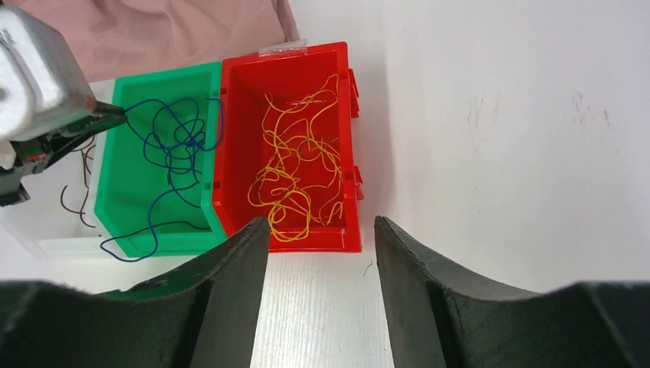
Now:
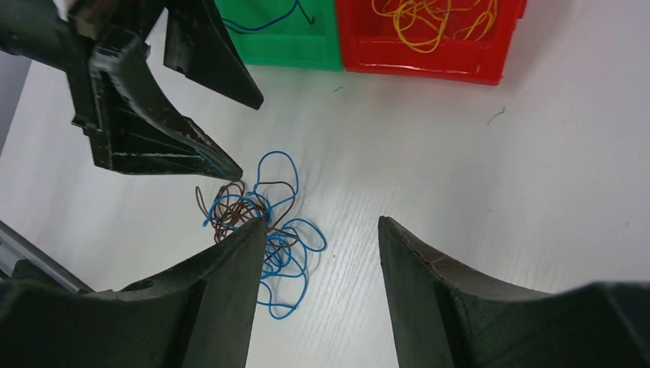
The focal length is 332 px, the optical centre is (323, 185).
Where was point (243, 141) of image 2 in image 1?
hidden
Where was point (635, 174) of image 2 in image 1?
hidden
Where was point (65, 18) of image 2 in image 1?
out of view
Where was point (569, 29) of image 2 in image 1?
[397, 194]
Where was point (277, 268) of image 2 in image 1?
out of view
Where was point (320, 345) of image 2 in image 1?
out of view
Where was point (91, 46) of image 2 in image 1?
out of view
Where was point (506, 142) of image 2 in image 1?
[380, 289]
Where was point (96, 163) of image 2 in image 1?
out of view
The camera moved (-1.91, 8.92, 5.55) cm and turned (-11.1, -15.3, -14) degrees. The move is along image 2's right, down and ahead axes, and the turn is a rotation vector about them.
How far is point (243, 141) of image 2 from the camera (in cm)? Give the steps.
In image 1: hidden, so can't triangulate
Depth ≈ 34.8 cm
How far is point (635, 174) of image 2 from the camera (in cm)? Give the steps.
In image 1: hidden, so can't triangulate
Depth ≈ 20.9 cm
